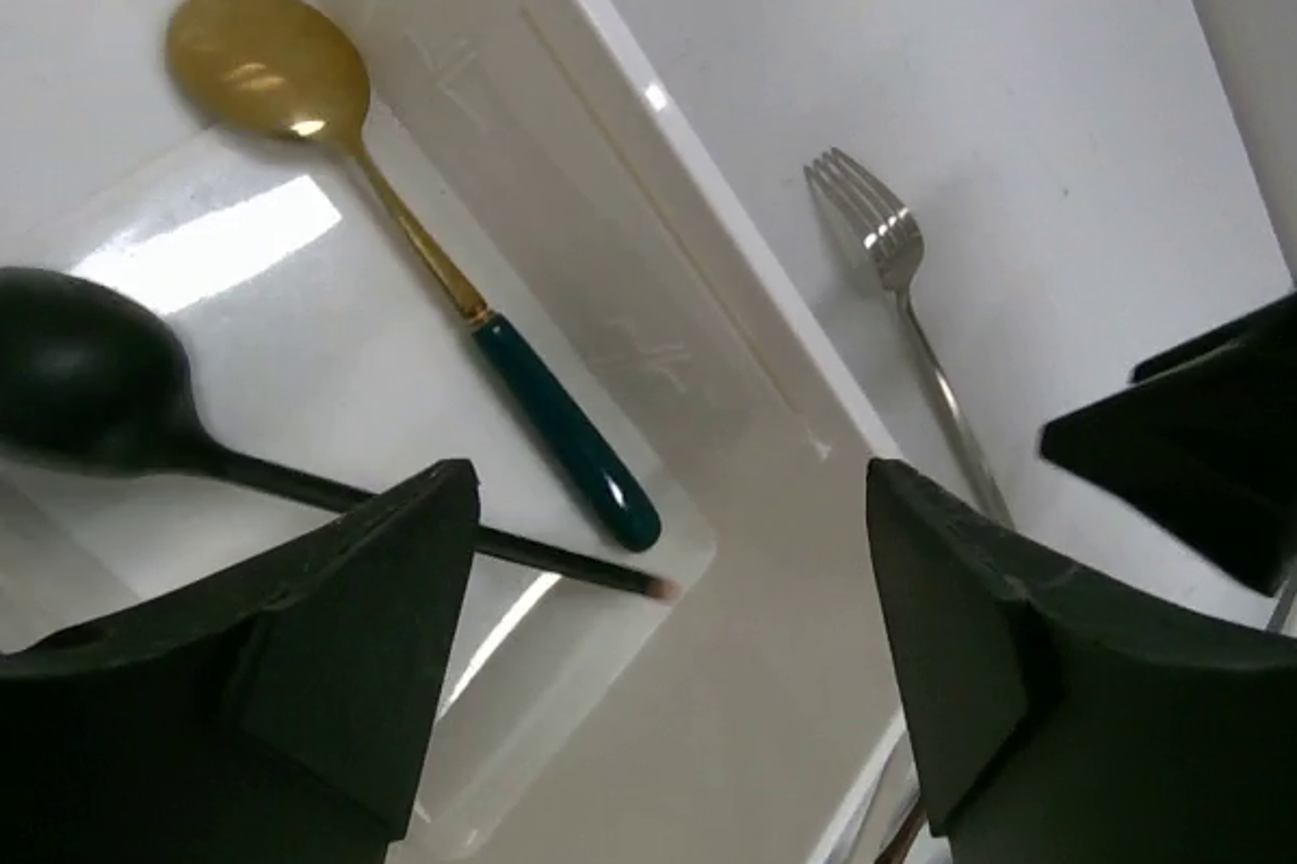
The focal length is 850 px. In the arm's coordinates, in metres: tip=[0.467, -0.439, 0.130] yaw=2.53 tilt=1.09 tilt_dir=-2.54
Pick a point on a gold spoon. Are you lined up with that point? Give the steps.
Gold spoon: at (256, 57)
Spot straight below the gripper: (477, 472)
Gap right in the picture: about -0.060 m
Gap up in the picture: about 0.095 m
Picture right, in the arm's axes = (cos(yaw), sin(yaw)) = (cos(2.53), sin(2.53)) = (-0.819, 0.574)
Picture up, in the arm's axes = (-sin(yaw), cos(yaw)) = (-0.574, -0.819)
Move = gap right * picture right + gap up * picture up = -0.060 * (-0.819, 0.574) + 0.095 * (-0.574, -0.819) = (-0.005, -0.112) m
Goal = tip + move = (0.467, -0.439) + (-0.005, -0.112) = (0.462, -0.551) m
Length of the move = sqrt((-0.005)^2 + (-0.112)^2) = 0.112 m
Lined up (within 0.02 m)? 0.112 >= 0.02, so no
